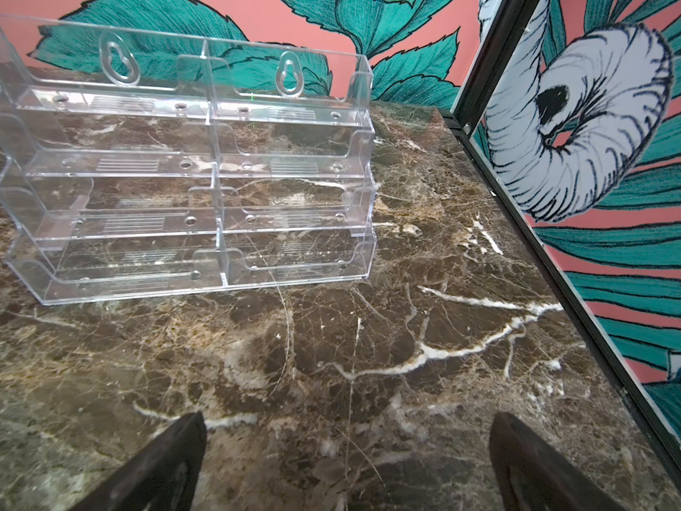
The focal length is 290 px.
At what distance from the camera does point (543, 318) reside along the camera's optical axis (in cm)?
21.3

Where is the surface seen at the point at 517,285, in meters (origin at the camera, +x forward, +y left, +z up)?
(0.229, -0.143, -0.023)

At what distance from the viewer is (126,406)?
0.14 m

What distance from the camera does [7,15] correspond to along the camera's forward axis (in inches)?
12.25

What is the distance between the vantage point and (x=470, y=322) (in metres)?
0.20

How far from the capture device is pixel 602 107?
27.5 centimetres

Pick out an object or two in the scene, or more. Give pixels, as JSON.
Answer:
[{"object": "clear acrylic tiered stand", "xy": [187, 177]}]

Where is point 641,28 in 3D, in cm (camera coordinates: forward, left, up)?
(24.5, -25.8, 18.1)

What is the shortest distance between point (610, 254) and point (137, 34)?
1.774 feet

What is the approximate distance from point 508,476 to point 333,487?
86 mm

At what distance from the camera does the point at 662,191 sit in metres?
0.23

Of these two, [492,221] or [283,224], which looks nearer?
[283,224]

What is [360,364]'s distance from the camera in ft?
0.57

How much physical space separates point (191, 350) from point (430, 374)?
14.2 centimetres

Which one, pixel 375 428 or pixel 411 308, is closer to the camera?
pixel 375 428

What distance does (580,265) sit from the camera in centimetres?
29.3

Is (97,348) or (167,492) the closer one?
(167,492)

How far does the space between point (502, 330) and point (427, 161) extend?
0.614ft
